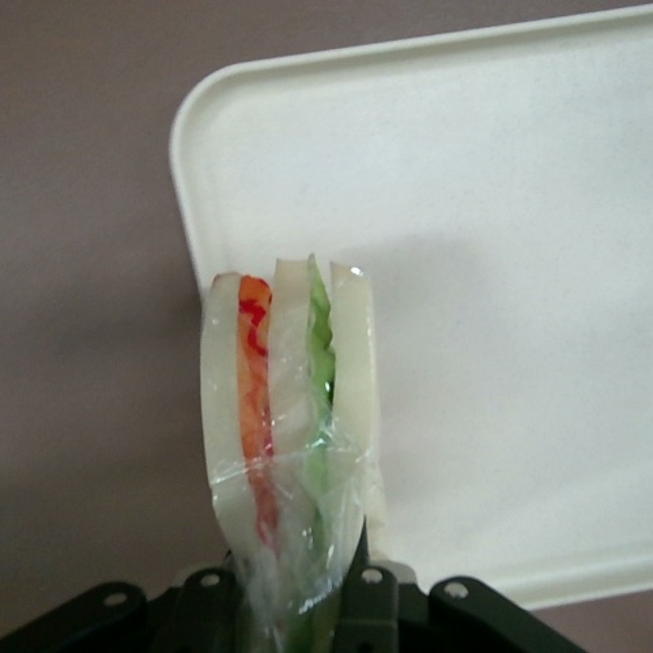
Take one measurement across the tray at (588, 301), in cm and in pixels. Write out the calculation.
Real size ≈ 27.9 cm
Opposite edges: (480, 30), (563, 602)
Apparent size = √((563 - 480)² + (602 - 30)²) = 578 px
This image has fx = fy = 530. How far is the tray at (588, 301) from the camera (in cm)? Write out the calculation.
Depth = focal length × real size / apparent size = 530 × 27.9 / 578 = 25.6 cm
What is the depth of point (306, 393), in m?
0.129
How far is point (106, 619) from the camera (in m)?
0.099
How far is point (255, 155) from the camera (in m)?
0.220
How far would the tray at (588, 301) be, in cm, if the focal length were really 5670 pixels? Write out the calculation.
Depth = focal length × real size / apparent size = 5670 × 27.9 / 578 = 273.7 cm
